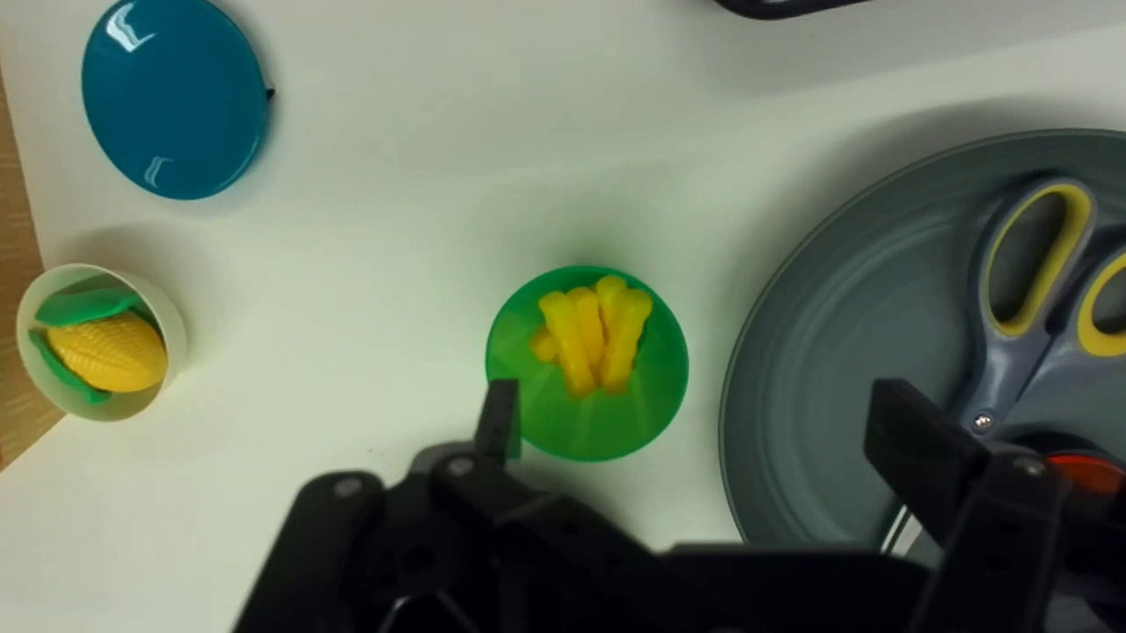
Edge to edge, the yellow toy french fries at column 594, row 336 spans 4.1 centimetres.
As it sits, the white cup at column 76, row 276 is 4.1 centimetres tall.
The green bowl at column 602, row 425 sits 27.2 centimetres from the camera.
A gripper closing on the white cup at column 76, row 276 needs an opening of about 8.0 centimetres.
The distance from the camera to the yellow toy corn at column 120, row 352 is 29.7 centimetres.
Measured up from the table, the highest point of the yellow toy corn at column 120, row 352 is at 5.6 centimetres.
